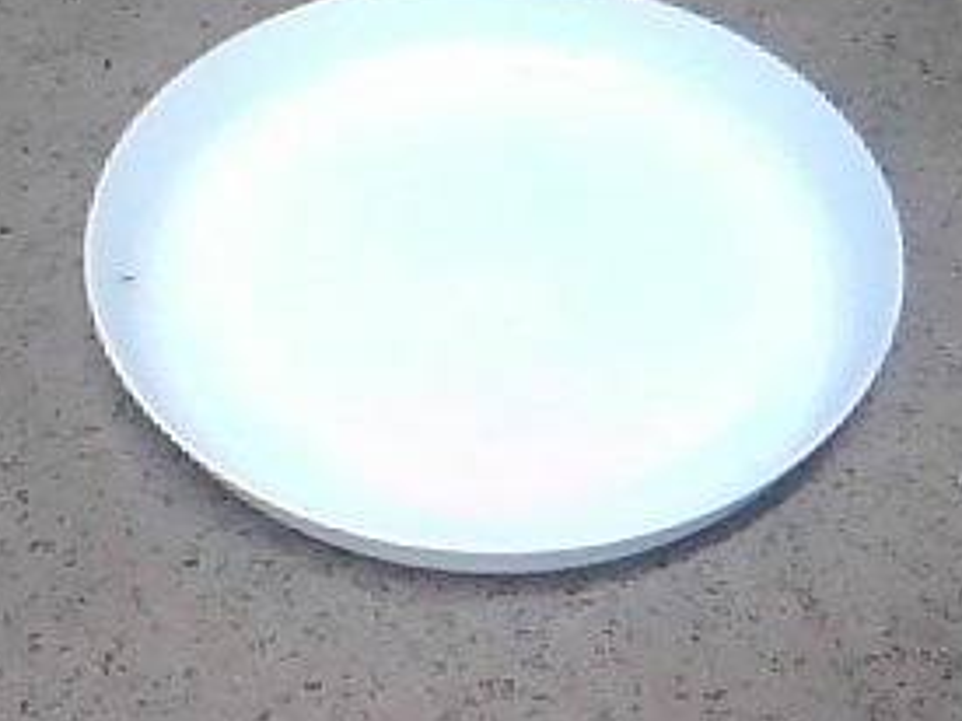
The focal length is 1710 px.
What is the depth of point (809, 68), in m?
0.455
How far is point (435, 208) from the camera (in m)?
0.417
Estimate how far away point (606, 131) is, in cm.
43.3
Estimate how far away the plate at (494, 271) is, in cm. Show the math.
Real span ≈ 18.2 cm
Edge pixels: (89, 274), (900, 274)
Span in the image = 900 - 89 = 811 px
Distance = focal length · real span / span in the image = 1710 · 18.2 / 811 = 38.4 cm
